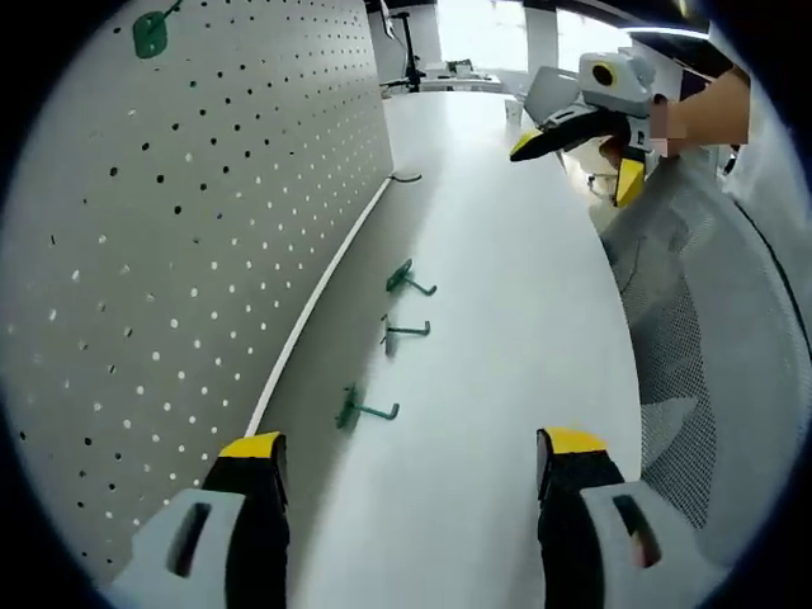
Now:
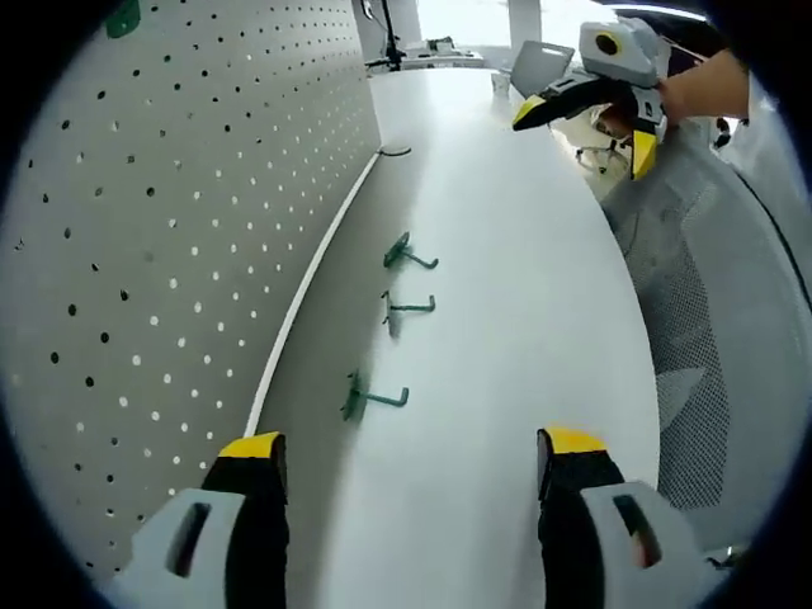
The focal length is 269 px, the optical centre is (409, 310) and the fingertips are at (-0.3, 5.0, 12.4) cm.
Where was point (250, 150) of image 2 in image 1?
[268, 176]
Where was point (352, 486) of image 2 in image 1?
[344, 492]
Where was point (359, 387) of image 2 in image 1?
[354, 400]
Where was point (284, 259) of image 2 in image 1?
[294, 277]
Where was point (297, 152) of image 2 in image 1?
[311, 178]
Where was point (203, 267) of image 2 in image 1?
[221, 280]
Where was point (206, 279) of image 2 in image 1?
[222, 291]
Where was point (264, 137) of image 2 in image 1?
[281, 163]
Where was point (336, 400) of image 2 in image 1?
[332, 410]
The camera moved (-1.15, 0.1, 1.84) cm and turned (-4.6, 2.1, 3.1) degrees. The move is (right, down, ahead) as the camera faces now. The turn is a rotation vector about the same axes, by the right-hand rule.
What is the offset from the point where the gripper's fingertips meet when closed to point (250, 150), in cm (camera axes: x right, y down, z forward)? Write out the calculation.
Same point in image 1: (268, 176)
Lens distortion: too large to triangulate
Depth ≈ 15.4 cm
Right of the camera ≈ -12.4 cm
Down from the camera ≈ -12.4 cm
Offset = (right, down, depth) − fingertips = (-12.4, -12.4, 15.4) − (-0.3, 5.0, 12.4) = (-12.1, -17.4, 3.0) cm
Would closing now pinch that exact spot? no
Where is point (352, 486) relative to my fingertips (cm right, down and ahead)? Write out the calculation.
Same point in image 1: (344, 492)
Lens distortion: too large to triangulate
Depth ≈ 16.0 cm
Right of the camera ≈ -4.2 cm
Down from the camera ≈ 12.7 cm
Offset = (right, down, depth) − fingertips = (-4.2, 12.7, 16.0) − (-0.3, 5.0, 12.4) = (-3.9, 7.7, 3.6) cm
Would closing now pinch that exact spot? no
